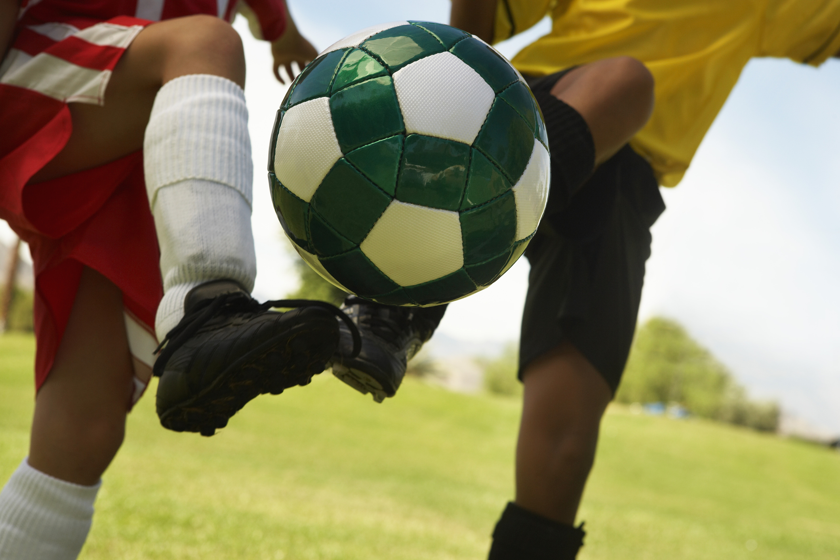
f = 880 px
Out of the spot at pixel <8, 75> and the green and white soccer ball, the one further from the camera is the spot at pixel <8, 75>.
The distance from the camera to the black sock located at <565, 149> is 847 millimetres.
Seen from the camera, the spot at pixel <142, 370> lies at a depth of 1003 millimetres.
The range from the camera to the white sock with ribbing located at <198, 187> is 731 millimetres.
The black soccer cleat located at <239, 353> has a depth from the camera of 671 millimetres.
Given the spot at pixel <387, 42> and the spot at pixel <695, 2>, the farther one from the lens is the spot at pixel <695, 2>.
